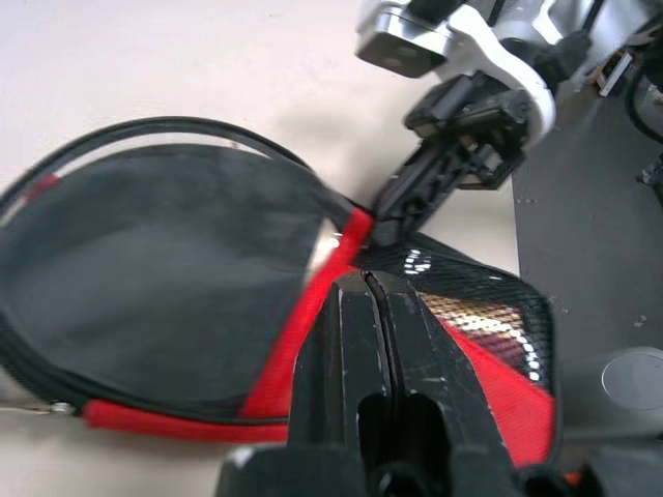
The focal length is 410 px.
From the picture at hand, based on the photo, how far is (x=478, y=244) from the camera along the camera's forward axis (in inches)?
10.12

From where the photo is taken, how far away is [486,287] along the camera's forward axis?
0.20 metres

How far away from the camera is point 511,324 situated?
0.19 meters

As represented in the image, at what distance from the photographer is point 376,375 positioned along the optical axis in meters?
0.06

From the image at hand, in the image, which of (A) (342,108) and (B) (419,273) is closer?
(B) (419,273)

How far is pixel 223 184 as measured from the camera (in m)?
0.23

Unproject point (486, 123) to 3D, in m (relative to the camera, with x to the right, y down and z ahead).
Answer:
(0.070, -0.058, 0.186)

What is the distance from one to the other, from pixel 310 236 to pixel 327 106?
181 mm

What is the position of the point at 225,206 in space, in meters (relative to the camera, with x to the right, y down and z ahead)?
(-0.058, -0.024, 0.222)

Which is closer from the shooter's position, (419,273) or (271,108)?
(419,273)

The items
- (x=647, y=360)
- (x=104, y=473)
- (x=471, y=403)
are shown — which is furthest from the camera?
(x=647, y=360)

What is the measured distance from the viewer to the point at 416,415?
2.37 inches

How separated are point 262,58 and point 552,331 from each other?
355mm

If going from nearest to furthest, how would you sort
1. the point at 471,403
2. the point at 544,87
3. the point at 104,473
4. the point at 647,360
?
the point at 471,403, the point at 104,473, the point at 544,87, the point at 647,360

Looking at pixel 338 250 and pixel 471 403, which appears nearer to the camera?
pixel 471 403

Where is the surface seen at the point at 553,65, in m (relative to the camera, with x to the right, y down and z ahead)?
(0.109, -0.091, 0.198)

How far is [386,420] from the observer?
0.201 ft

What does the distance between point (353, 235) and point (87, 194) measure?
13.7cm

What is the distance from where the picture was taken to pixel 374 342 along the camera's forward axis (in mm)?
68

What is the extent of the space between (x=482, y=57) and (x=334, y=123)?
16.1cm

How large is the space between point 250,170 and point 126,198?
66 mm

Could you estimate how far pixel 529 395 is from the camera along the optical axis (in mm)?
174

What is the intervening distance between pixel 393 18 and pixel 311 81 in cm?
21.4
